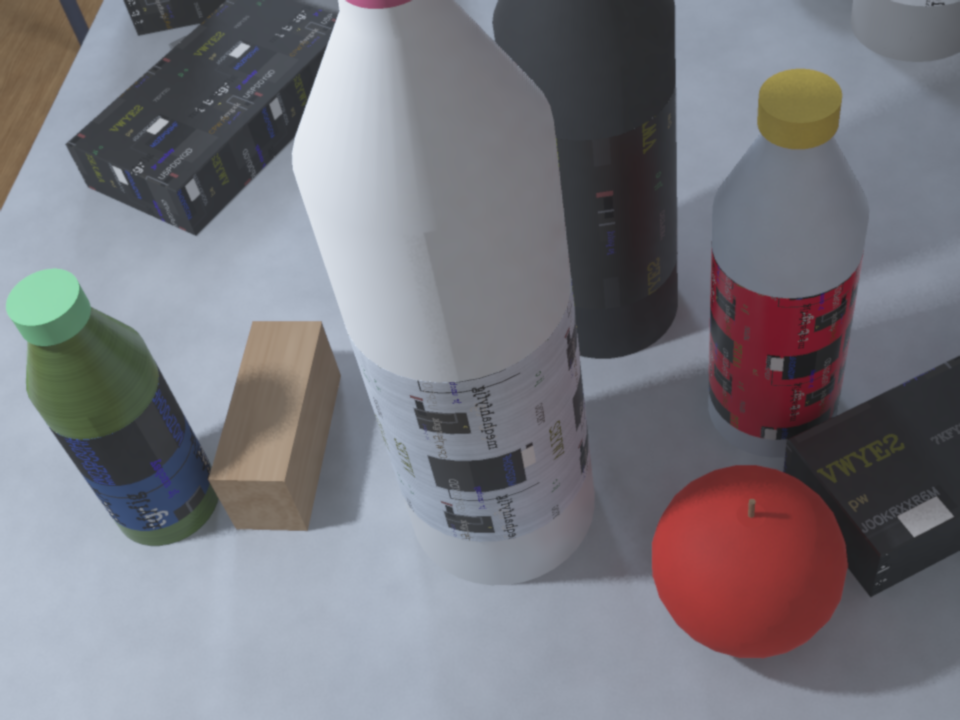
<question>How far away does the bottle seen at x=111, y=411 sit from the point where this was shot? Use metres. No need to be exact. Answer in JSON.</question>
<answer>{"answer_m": 0.53}</answer>
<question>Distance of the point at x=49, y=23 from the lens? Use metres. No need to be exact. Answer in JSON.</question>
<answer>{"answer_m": 2.41}</answer>
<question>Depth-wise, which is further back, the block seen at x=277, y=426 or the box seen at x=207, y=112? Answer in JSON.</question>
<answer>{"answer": "box"}</answer>
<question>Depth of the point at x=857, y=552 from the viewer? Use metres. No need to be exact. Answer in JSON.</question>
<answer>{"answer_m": 0.54}</answer>
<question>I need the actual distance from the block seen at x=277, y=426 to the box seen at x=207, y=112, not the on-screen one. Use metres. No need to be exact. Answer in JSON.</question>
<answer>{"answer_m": 0.25}</answer>
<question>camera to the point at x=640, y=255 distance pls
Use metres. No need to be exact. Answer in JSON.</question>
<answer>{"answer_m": 0.59}</answer>
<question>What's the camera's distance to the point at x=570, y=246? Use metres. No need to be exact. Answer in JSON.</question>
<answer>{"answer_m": 0.58}</answer>
